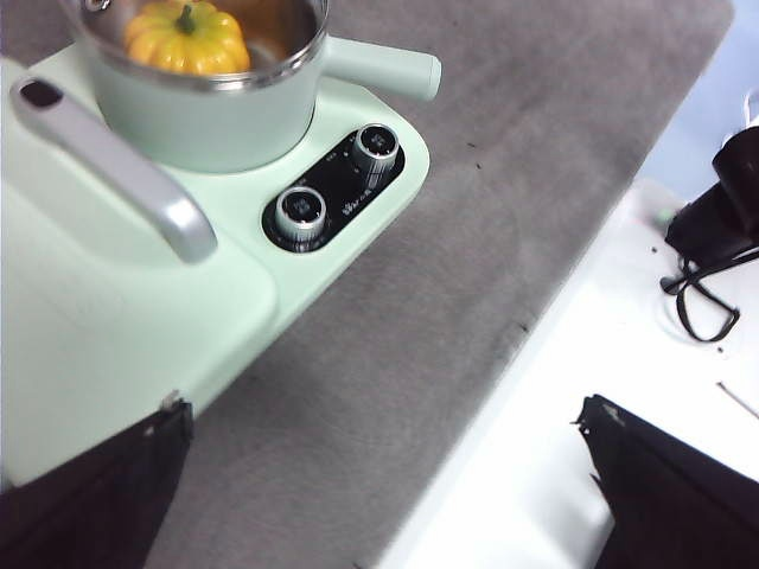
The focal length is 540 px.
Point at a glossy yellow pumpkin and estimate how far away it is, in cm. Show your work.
Location: (180, 36)
Edges: (125, 33), (243, 40)
Size in pixels = √((243 − 125)² + (40 − 33)²) = 118 px
Physical size ≈ 7.4 cm
Depth = focal length × physical size / size in pixels = 540 × 7.4 / 118 = 33.9 cm
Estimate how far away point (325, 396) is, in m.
0.384
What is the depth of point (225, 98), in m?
0.307
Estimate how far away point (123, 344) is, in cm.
28.8
